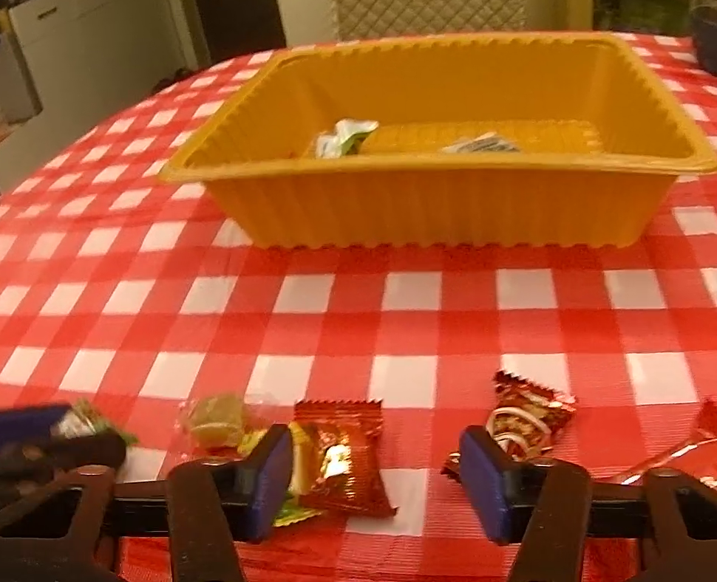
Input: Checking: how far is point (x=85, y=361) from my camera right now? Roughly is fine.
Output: About 27 cm.
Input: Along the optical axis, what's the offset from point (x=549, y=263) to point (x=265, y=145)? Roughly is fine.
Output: The gap is 9 cm.
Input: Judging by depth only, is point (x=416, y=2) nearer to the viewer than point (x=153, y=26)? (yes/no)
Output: yes
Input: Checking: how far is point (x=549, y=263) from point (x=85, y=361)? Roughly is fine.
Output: Around 25 cm, point to point.
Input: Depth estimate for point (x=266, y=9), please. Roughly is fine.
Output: That's 284 cm.
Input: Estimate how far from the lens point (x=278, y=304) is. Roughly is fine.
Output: About 28 cm from the camera.
